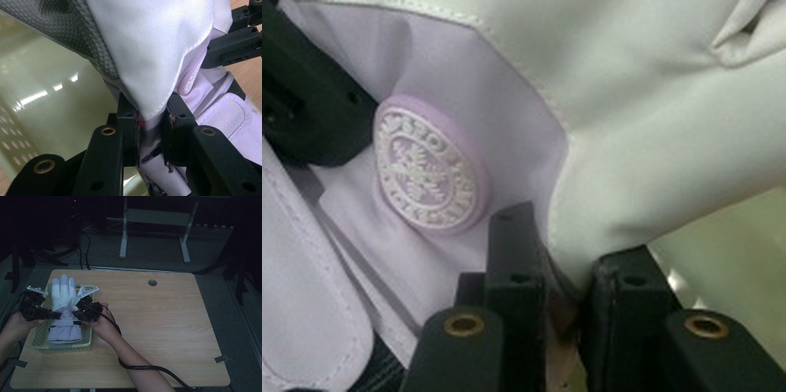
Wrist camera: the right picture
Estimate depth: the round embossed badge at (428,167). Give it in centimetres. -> 9.5 cm
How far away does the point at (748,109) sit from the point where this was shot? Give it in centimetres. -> 7.4 cm
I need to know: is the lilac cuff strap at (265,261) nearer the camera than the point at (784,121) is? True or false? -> false
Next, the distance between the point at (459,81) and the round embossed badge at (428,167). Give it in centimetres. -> 1.7 cm
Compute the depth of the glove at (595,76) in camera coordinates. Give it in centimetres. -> 8.2 cm
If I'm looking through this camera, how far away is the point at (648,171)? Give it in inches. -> 3.3 in
